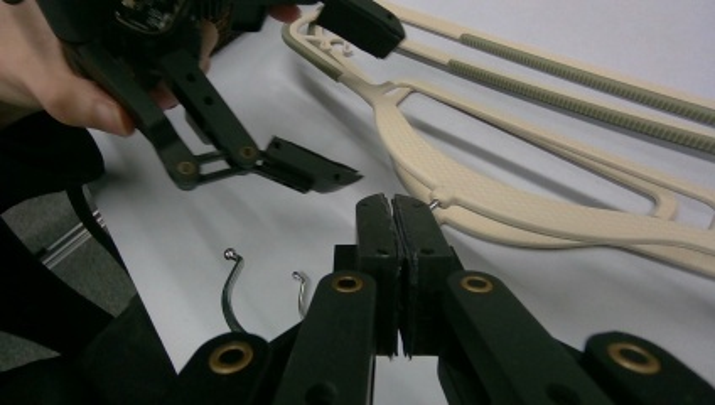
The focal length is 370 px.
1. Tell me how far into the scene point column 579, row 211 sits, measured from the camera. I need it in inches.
Roughly 4.5 inches
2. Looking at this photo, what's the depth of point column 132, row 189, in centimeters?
Roughly 25.2 centimeters
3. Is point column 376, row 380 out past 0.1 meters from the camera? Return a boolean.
True
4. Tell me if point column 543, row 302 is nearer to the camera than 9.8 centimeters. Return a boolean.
False
